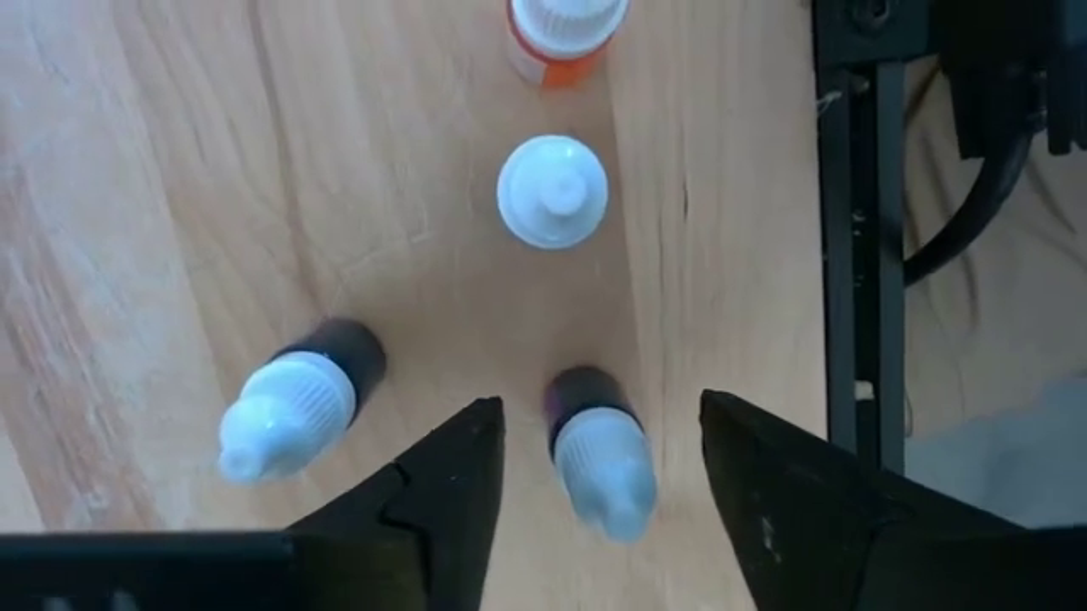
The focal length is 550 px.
I'd like to know the width of the small bottle at (x=292, y=413). (Unit: centimeters) Leave out the unit. -> 1.7
Roughly how far is the white cap at (x=552, y=179) from the small bottle at (x=292, y=413) in the actual scene? (Unit: centimeters) Leave out the unit. -> 5.1
